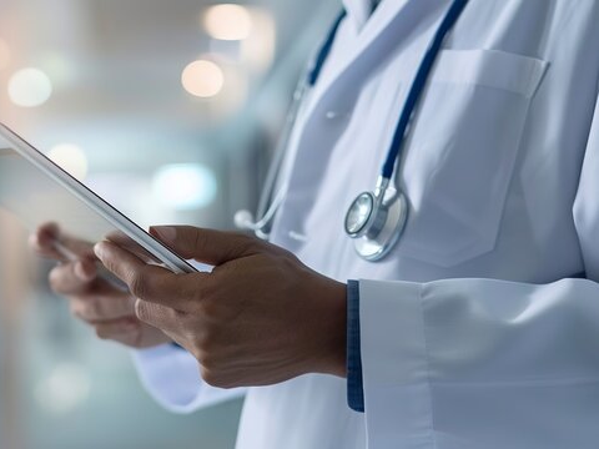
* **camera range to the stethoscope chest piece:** 67.6 centimeters
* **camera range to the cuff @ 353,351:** 60.9 centimeters
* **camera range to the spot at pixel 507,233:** 66.0 centimeters
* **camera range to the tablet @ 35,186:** 69.0 centimeters
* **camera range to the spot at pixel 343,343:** 61.5 centimeters
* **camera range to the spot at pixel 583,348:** 60.0 centimeters
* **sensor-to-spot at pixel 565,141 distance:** 64.1 centimeters
